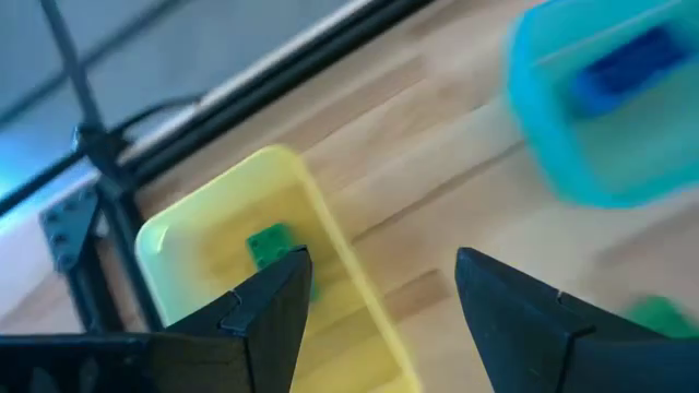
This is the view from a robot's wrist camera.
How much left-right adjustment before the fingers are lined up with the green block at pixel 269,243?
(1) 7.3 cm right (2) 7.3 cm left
(2)
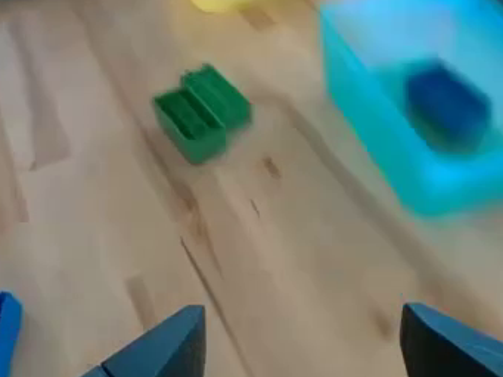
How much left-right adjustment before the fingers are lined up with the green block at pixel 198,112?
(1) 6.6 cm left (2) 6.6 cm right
(1)
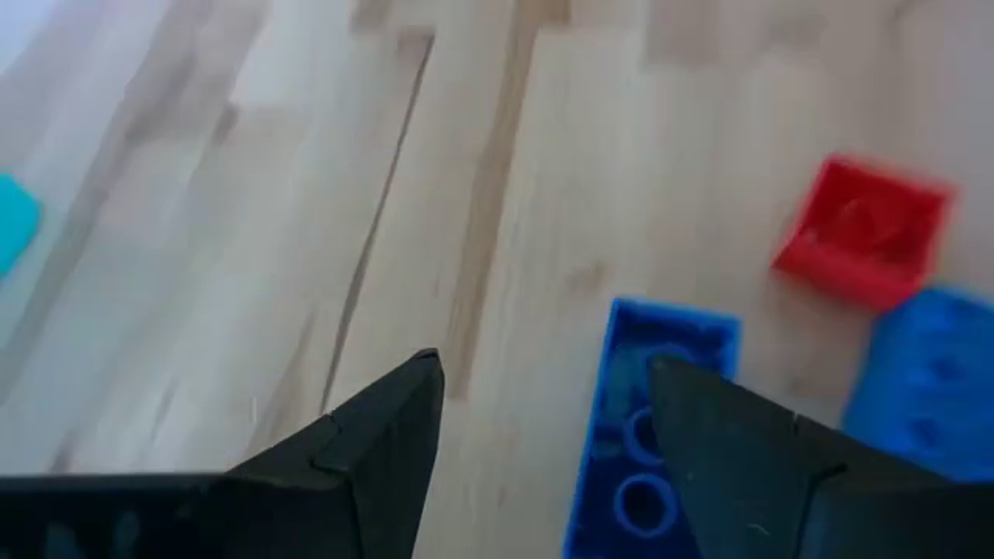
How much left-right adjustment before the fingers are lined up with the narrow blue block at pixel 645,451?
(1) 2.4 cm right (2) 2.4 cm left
(1)
